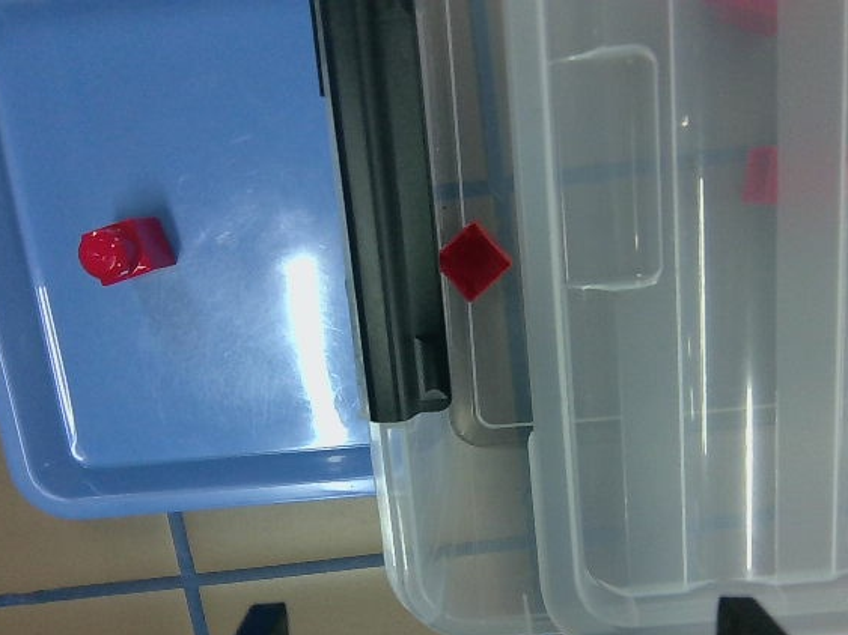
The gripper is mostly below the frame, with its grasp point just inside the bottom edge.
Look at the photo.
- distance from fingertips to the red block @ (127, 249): 315 mm
